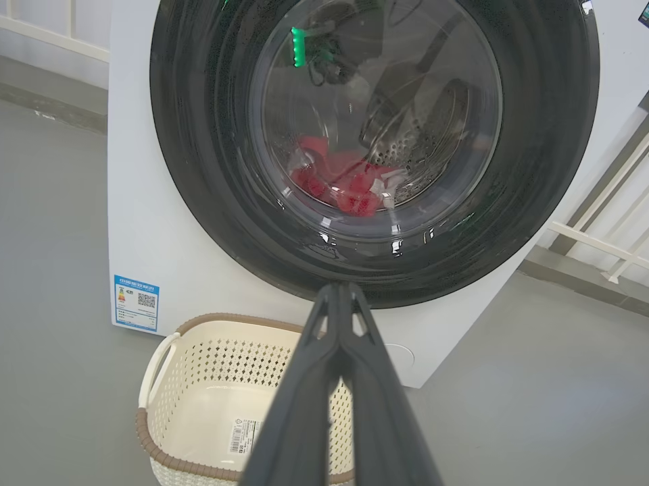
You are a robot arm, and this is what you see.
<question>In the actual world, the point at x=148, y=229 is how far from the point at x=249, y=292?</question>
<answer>16.0 centimetres.</answer>
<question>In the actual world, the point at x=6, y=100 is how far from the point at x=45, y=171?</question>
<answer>38.0 centimetres.</answer>
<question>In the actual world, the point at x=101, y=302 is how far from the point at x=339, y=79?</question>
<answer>53.9 centimetres.</answer>
